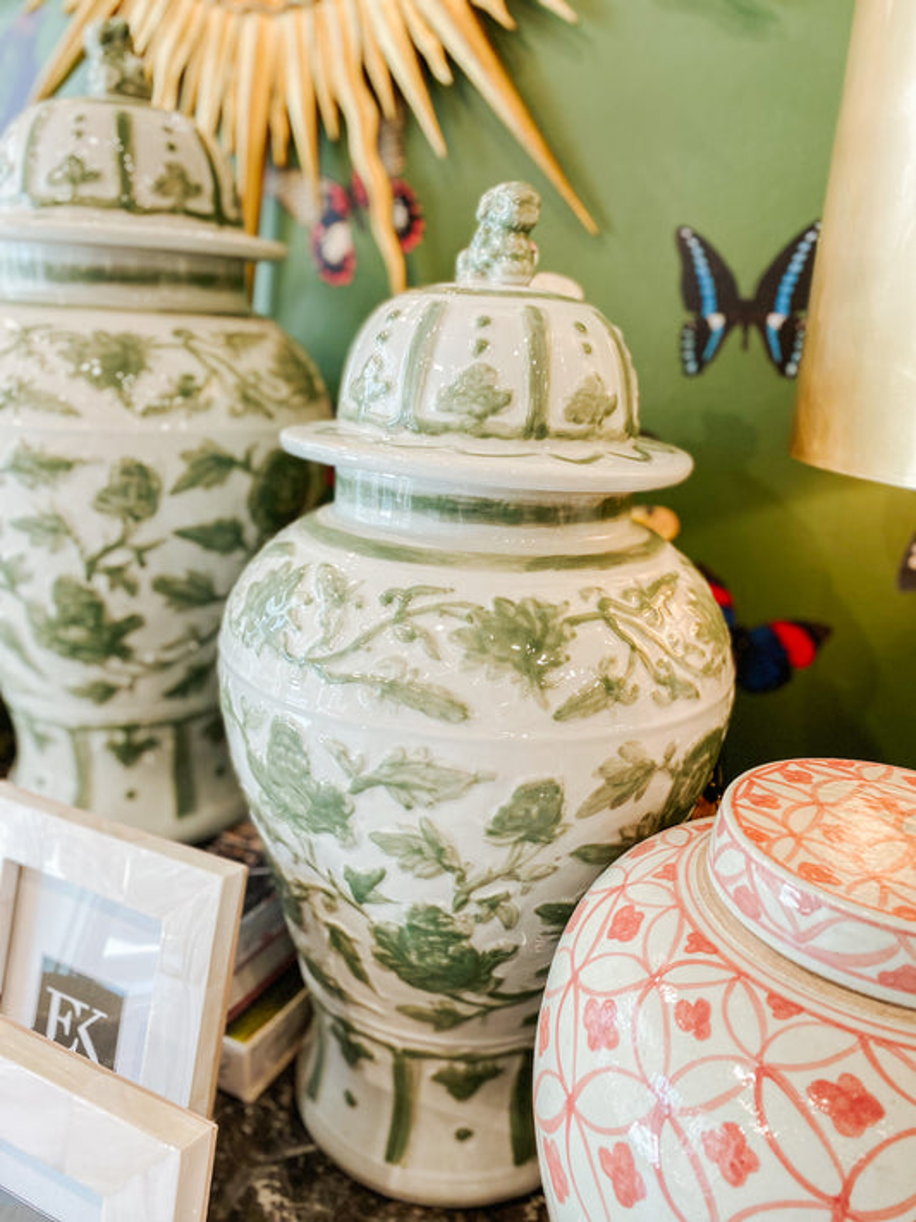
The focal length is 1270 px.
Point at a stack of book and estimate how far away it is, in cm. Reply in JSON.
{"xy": [260, 978], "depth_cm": 61.9}
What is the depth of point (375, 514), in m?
0.495
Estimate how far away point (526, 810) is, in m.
0.451
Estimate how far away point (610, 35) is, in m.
0.627
